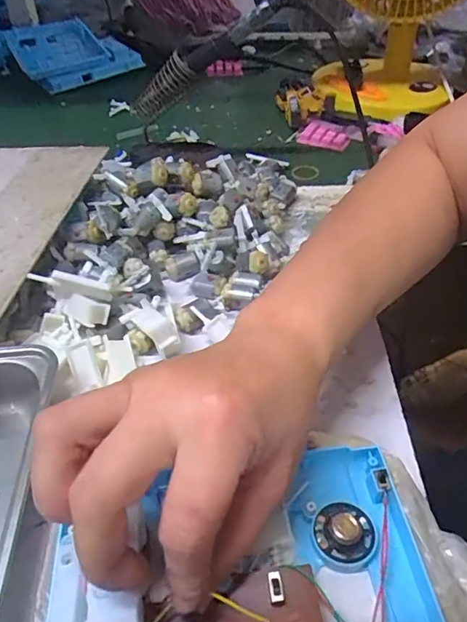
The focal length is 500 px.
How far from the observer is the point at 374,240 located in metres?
0.29

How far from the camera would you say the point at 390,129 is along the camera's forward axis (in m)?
0.61

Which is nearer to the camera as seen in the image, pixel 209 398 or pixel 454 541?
pixel 209 398

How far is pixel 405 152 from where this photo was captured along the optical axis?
335 millimetres

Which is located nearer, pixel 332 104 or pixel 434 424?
pixel 332 104

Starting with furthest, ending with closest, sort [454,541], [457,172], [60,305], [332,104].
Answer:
1. [332,104]
2. [60,305]
3. [457,172]
4. [454,541]

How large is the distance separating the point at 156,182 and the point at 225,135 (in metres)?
0.23

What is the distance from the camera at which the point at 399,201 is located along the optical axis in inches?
12.53

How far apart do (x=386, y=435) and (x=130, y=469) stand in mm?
195

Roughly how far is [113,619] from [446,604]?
140 millimetres

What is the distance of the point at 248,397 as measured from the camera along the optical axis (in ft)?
0.61

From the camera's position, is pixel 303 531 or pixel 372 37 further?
pixel 372 37

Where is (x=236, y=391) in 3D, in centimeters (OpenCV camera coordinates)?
(0.1, 3.0, 18.5)

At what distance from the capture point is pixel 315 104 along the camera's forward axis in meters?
0.64

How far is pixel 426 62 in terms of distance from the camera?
77.0cm

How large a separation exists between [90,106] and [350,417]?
622 millimetres

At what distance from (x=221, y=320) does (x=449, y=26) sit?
68.1cm

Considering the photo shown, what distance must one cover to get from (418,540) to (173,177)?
0.35 meters

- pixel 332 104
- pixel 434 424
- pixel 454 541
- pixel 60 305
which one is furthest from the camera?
pixel 434 424

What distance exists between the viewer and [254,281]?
0.40 metres

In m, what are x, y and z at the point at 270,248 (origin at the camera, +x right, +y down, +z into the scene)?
(0.032, -0.053, 0.421)

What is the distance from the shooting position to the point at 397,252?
0.30 metres

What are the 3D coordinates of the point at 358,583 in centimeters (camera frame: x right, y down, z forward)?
(5.7, 12.4, 22.5)
